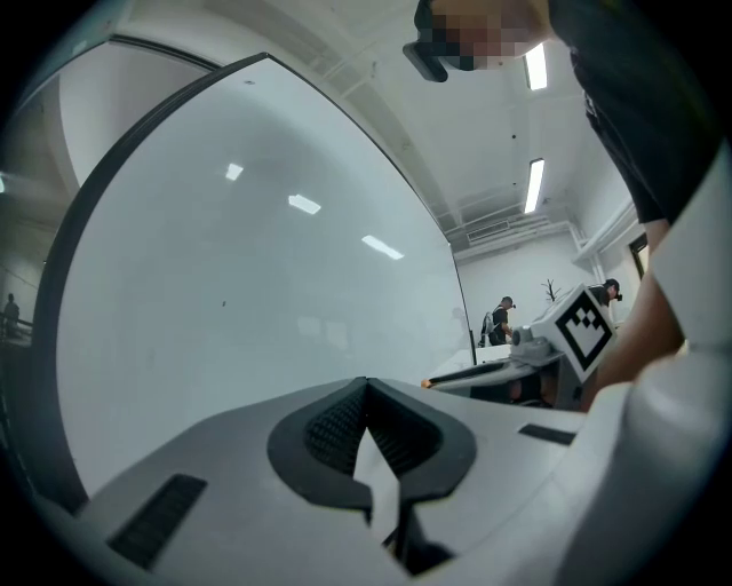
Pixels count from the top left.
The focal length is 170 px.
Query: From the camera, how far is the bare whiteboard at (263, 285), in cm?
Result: 12.9 cm
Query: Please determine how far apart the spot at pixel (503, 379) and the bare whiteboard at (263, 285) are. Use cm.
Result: 22.2 cm
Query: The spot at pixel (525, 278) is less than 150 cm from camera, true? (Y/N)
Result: N
